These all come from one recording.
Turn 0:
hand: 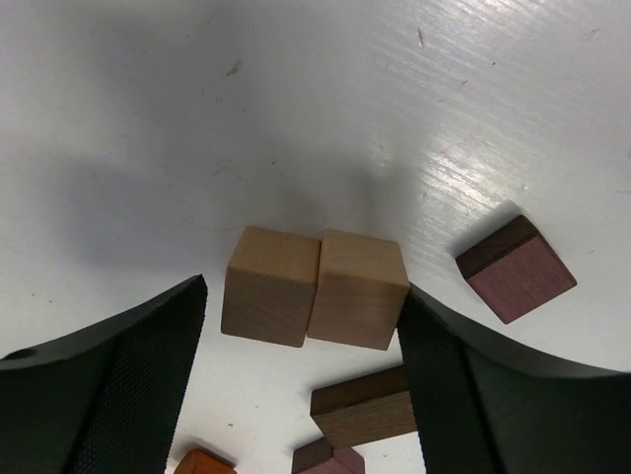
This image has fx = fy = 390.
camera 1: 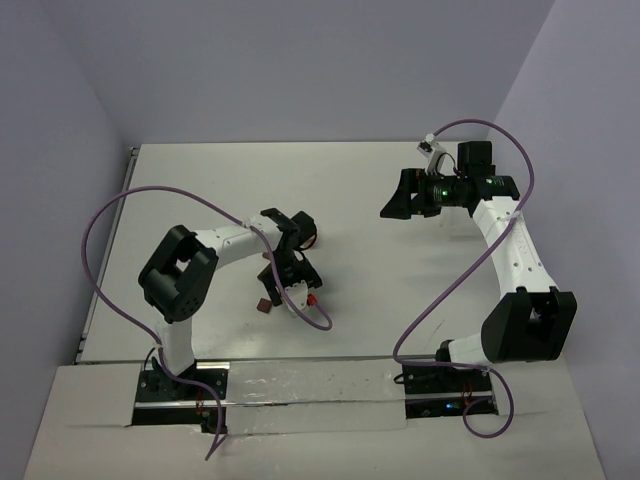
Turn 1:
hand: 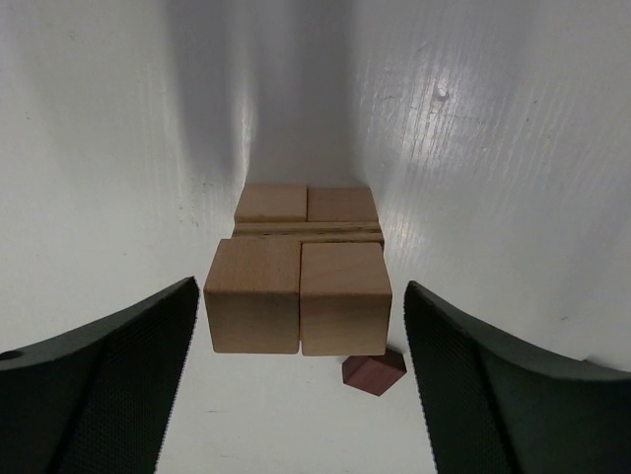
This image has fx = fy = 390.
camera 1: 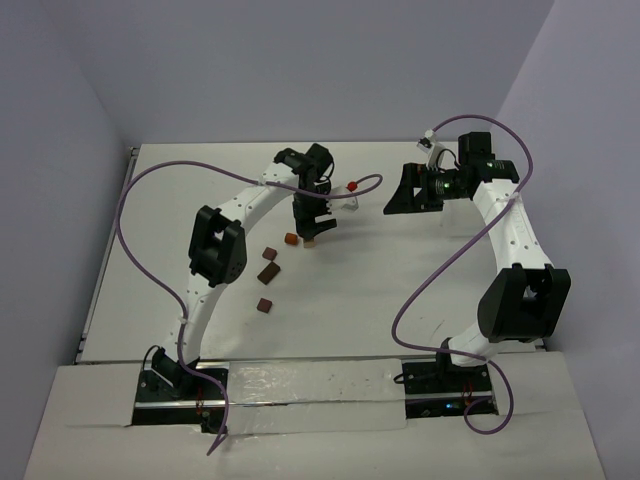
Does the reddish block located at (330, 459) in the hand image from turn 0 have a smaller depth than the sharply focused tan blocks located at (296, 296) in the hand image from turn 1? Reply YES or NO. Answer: NO.
